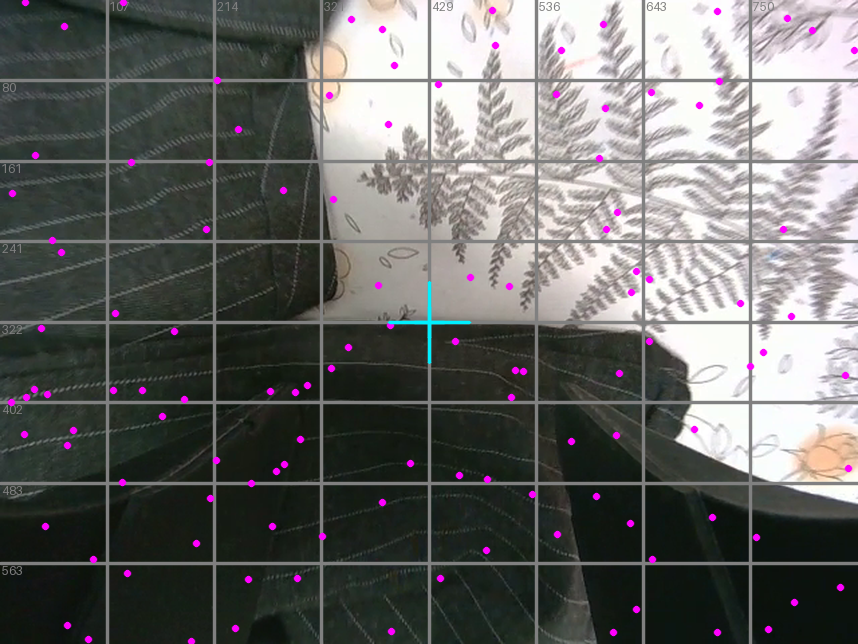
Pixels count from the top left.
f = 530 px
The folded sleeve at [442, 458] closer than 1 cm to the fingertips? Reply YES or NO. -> NO
